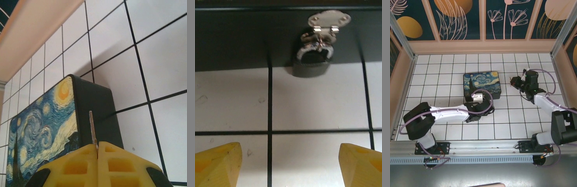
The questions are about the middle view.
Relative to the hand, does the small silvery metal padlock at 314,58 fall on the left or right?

My answer: right.

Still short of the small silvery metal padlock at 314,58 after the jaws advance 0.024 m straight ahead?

yes

